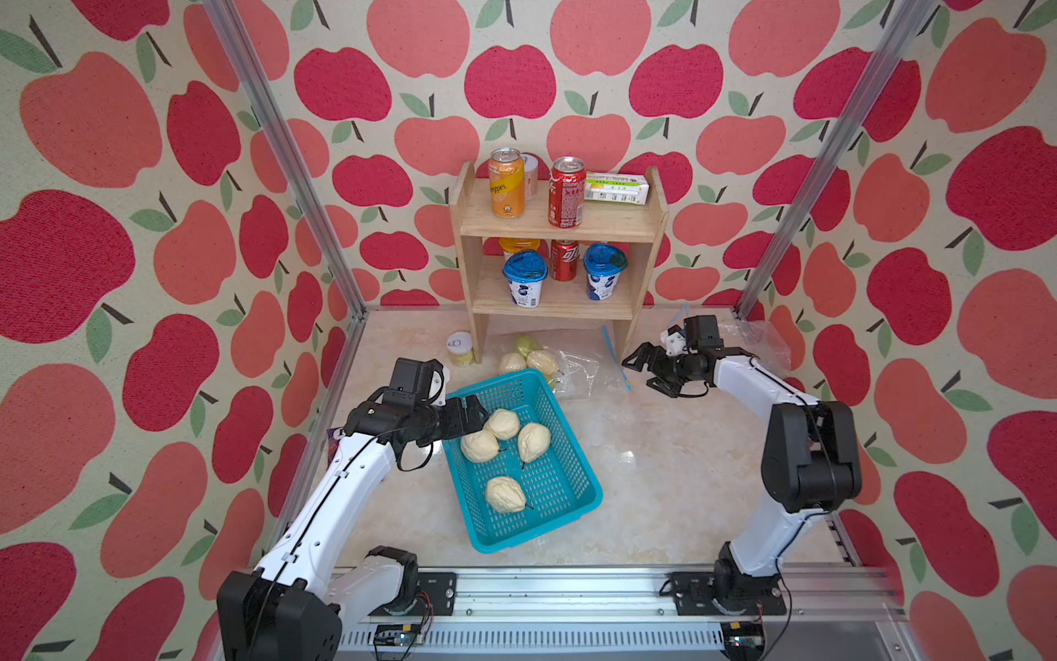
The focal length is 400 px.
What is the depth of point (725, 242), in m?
1.099
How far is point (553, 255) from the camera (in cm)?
93.6
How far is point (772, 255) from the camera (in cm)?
109.5
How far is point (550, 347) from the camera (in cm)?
112.8
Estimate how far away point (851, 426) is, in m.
0.504
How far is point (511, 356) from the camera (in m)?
1.016
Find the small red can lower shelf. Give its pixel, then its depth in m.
(563, 255), 0.922 m
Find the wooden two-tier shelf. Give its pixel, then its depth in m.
(566, 301), 0.955 m
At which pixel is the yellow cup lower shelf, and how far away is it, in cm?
(509, 246), 93.2 cm
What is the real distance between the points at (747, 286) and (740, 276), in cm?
4.4
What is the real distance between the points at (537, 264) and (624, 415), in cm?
43.6
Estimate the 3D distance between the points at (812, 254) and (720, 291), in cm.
28.3
